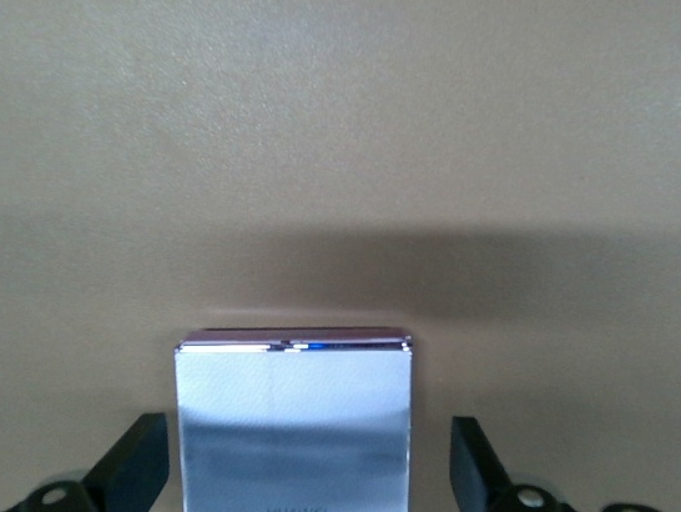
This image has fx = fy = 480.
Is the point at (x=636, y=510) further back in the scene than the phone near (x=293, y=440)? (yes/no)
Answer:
no
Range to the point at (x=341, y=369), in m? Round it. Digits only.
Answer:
0.15
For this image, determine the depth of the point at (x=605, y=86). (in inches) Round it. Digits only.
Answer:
6
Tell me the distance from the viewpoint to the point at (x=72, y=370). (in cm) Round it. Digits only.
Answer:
17
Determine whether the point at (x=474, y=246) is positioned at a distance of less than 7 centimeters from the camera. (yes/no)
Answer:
no
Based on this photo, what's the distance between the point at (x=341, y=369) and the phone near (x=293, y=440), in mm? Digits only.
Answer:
28
